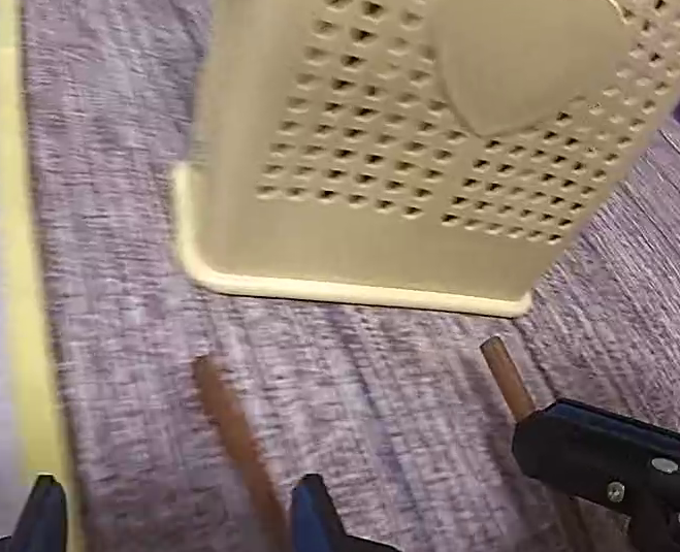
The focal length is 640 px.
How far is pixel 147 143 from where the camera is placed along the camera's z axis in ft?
0.732

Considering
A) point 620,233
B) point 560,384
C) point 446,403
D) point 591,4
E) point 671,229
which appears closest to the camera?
point 591,4

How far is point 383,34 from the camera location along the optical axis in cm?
13.5

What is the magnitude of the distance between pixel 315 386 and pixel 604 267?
0.577 ft

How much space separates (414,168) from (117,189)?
9.8 centimetres

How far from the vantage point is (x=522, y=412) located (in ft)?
0.636

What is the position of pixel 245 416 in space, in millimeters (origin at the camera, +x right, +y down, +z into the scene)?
(-24, 36, 159)

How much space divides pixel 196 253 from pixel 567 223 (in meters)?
0.120

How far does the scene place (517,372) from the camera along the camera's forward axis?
0.207m

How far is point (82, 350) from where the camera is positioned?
0.153 m

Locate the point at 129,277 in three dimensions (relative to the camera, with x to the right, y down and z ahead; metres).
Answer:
(-0.060, 0.000, 0.176)

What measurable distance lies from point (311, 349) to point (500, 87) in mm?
90

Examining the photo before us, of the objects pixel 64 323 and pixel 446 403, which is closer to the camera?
pixel 64 323

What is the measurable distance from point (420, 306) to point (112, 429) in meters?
0.110

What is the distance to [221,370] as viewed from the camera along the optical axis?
0.165m

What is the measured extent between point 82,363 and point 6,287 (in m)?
0.033

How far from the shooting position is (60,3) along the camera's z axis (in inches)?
11.02

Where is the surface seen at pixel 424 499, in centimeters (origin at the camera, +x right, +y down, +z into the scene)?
(2.5, 5.8, 16.2)

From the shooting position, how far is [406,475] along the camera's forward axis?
0.166 meters

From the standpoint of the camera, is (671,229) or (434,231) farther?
(671,229)

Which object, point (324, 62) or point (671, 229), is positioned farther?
point (671, 229)

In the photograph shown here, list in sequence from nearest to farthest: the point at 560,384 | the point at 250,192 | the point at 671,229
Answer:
the point at 250,192 → the point at 560,384 → the point at 671,229

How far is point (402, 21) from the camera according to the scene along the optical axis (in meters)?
0.135
